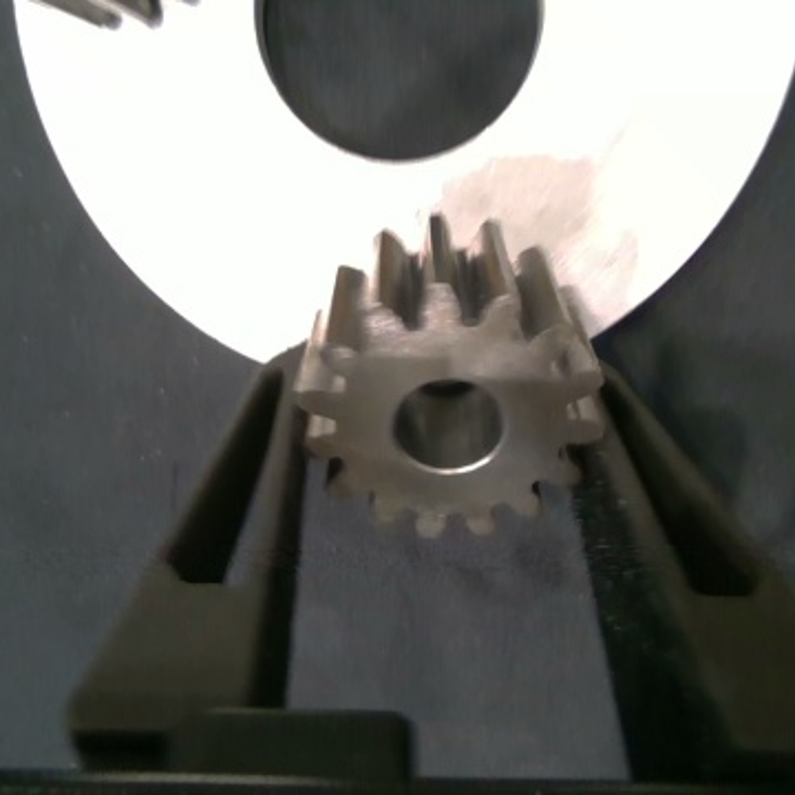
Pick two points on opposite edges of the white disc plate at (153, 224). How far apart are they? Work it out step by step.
Real span ≈ 12.8 cm
Edge pixels: (69, 181), (745, 181)
Apparent span = 745 − 69 = 676 px
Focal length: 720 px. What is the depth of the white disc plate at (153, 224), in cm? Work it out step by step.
Distance = focal length × real span ÷ apparent span = 720 × 12.8 ÷ 676 = 13.6 cm
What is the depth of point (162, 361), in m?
0.153
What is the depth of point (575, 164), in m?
0.133
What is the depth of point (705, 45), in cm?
12.6
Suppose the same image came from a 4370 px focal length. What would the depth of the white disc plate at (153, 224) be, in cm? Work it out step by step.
Distance = focal length × real span ÷ apparent span = 4370 × 12.8 ÷ 676 = 82.7 cm
